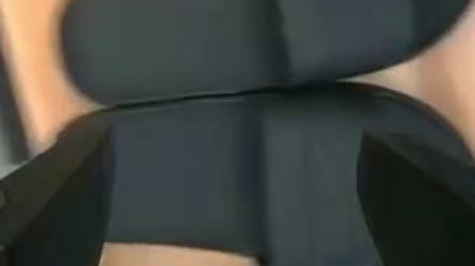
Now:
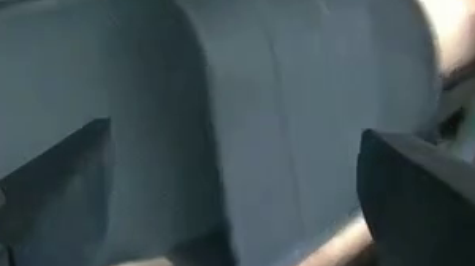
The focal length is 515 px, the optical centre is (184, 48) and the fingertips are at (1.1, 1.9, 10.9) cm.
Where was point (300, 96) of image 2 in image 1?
[328, 173]
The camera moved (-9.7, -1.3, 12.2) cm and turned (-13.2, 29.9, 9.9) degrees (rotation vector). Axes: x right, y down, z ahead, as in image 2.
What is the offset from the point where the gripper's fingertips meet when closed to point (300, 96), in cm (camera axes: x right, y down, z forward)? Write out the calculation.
Match in image 1: (328, 173)
Lens distortion: small
Corrected for the turn = (328, 173) rotated by (13.2, -29.9, -9.9) degrees = (61, 47)
Parallax in x = 61 − 300 = -239 px
Pixels from centre = 61 − 184 = -123 px
Depth = (focal length × move right − pixels from centre × move ahead) / parallax = (515 × (-9.7) − (-123) × 12.2) / (-239) = (-4995.5 − (-1500.6)) / (-239) = -3494.9 / (-239) = 14.6 cm
Right of the camera = (x − centre x) × depth / focal length = (300 − 184) × 14.6 / 515 = 3.3 cm
Down from the camera = (y − centre y) × depth / focal length = (96 − 48) × 14.6 / 515 = 1.4 cm
Offset = (right, down, depth) − fingertips = (3.3, 1.4, 14.6) − (1.1, 1.9, 10.9) = (2.2, -0.5, 3.7) cm
If I closed now, would that point be between the fingertips? no
